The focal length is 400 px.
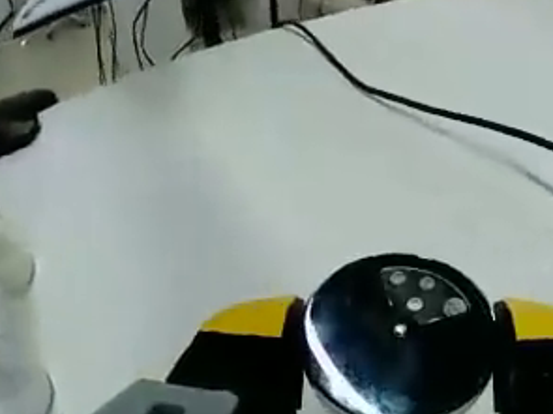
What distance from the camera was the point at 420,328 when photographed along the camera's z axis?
0.10 metres

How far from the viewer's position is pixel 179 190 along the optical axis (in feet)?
1.08

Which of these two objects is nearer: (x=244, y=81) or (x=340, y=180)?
(x=340, y=180)

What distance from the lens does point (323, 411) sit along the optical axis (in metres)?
0.20

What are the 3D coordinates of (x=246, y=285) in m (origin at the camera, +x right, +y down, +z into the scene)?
(-0.021, 0.052, 0.259)

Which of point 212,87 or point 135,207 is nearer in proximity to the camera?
point 135,207

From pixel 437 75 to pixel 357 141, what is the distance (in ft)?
0.50

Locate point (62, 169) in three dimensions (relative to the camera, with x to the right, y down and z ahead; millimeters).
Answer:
(-227, -25, 371)

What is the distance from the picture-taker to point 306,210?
29.6 centimetres

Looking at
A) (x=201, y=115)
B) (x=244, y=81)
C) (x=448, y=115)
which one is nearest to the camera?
(x=448, y=115)

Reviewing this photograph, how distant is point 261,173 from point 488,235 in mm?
185

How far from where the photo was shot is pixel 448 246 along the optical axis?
0.25m

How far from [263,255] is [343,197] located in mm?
77

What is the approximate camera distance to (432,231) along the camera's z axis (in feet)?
0.86

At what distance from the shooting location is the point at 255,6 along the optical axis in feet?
6.57

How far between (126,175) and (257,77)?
0.19m

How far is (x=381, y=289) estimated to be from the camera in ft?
0.35
